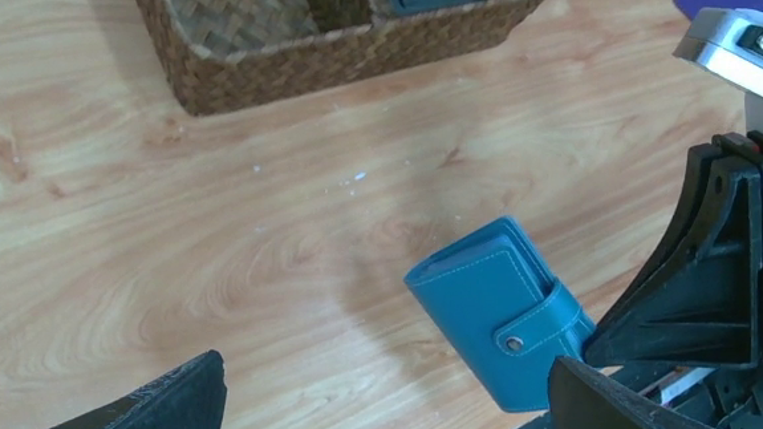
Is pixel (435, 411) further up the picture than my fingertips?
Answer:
No.
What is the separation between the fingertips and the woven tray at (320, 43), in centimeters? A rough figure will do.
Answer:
23 cm in a straight line.
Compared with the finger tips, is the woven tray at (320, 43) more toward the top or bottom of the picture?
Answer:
The woven tray at (320, 43) is nearer the top of the picture than the finger tips.
